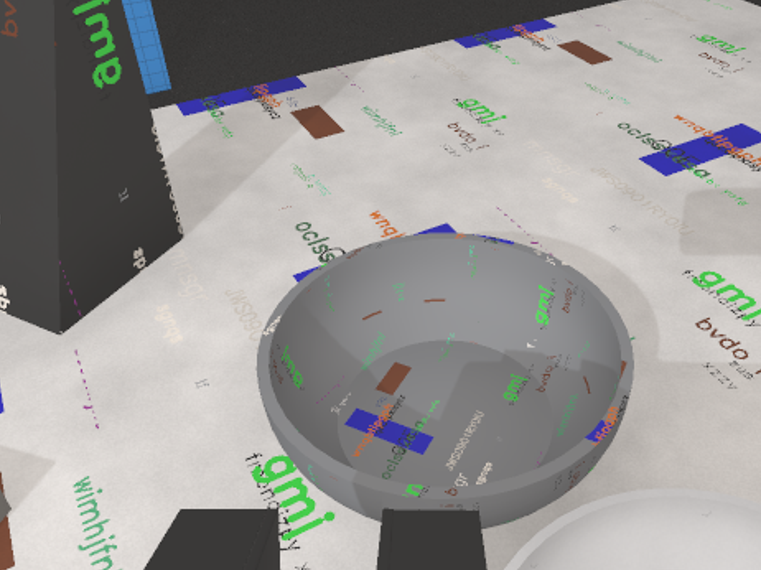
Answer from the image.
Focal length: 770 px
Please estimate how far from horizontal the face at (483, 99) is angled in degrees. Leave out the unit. 0
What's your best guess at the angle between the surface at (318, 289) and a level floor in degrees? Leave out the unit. 86
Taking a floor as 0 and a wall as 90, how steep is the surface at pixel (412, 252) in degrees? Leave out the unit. 87
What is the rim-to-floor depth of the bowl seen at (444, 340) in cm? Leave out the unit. 3.2
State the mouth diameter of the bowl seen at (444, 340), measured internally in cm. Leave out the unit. 10.0
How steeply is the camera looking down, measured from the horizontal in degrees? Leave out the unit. 39
